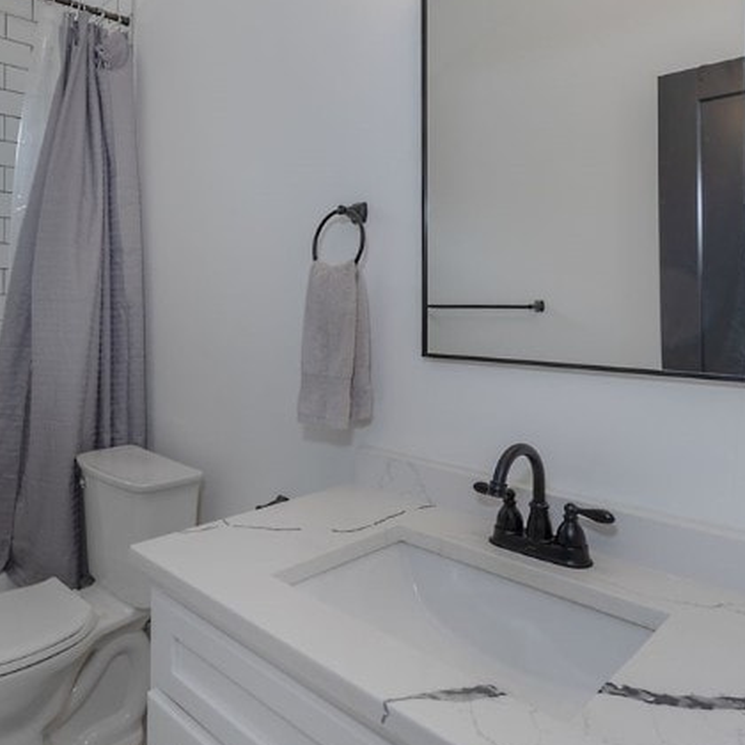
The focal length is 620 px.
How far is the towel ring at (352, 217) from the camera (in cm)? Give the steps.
Edge pixels: (356, 202), (356, 265)
Physical span: about 13.8 cm
Span in the image = 265 - 202 = 63 px
Depth = focal length * physical span / span in the image = 620 * 13.8 / 63 = 135.8 cm
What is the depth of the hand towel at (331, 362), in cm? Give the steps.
Edge pixels: (335, 264), (335, 440)
Physical span: about 36.5 cm
Span in the image = 440 - 264 = 176 px
Depth = focal length * physical span / span in the image = 620 * 36.5 / 176 = 128.6 cm
